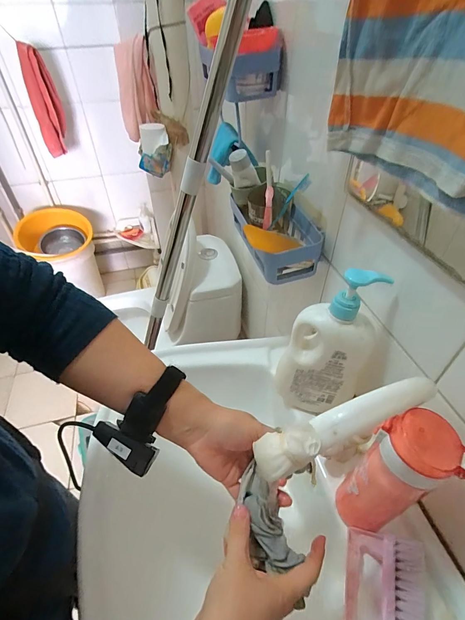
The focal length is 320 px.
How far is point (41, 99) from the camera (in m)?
1.245
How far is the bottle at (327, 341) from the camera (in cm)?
45.4
